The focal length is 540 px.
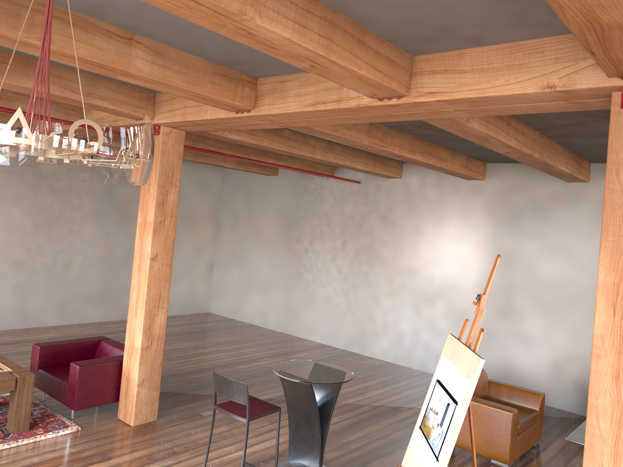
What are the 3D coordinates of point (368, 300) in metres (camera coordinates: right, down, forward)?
(1.01, 1.62, 9.48)

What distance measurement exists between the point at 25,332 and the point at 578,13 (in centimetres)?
927

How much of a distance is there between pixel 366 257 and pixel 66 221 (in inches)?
211

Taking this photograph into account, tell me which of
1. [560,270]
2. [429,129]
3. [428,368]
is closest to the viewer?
[429,129]

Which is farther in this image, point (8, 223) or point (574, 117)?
point (8, 223)

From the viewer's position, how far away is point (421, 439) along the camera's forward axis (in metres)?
3.46

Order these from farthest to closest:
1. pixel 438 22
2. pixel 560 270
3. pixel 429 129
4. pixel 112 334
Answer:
pixel 112 334 → pixel 560 270 → pixel 429 129 → pixel 438 22

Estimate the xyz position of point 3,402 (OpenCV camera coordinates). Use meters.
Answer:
(-3.27, 2.07, 5.73)

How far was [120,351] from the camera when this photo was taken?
614cm

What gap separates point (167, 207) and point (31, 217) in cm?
474

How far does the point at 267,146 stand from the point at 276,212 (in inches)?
175

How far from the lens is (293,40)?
8.81ft

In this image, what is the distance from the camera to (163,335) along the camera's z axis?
18.6 feet

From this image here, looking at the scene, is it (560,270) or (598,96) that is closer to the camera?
(598,96)

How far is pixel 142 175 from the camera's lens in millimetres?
1896

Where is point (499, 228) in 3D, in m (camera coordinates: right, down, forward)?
(2.82, 0.31, 8.11)

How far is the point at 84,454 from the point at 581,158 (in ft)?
21.5

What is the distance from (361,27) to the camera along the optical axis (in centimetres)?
312

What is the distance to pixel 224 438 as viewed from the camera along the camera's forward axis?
17.7 ft

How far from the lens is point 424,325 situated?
28.8ft

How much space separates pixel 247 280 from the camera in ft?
37.6

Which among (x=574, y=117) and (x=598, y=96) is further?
(x=574, y=117)

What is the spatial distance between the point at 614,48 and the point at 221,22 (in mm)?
1775
